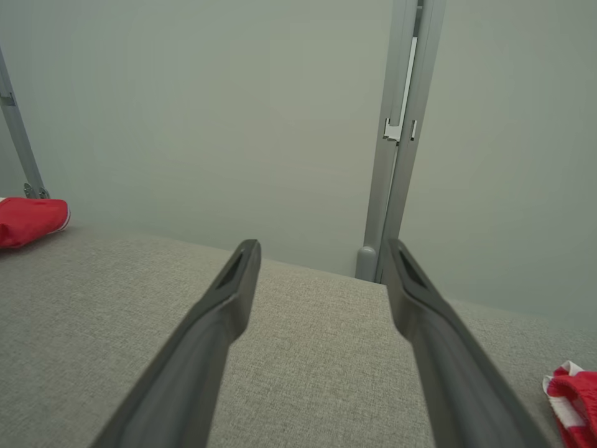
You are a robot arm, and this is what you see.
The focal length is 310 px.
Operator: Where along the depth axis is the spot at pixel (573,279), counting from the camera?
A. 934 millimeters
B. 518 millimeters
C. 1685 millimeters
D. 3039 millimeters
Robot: B. 518 millimeters
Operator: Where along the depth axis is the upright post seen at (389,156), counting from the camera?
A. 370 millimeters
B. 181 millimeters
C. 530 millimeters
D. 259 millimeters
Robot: C. 530 millimeters
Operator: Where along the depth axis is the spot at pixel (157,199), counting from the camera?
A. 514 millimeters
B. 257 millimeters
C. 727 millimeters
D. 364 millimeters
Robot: C. 727 millimeters
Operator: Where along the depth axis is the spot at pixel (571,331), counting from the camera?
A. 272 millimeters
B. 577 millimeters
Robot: A. 272 millimeters
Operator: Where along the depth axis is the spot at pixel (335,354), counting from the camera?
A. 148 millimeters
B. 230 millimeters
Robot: B. 230 millimeters
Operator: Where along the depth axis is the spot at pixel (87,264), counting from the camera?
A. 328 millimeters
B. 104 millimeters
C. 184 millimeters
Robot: A. 328 millimeters
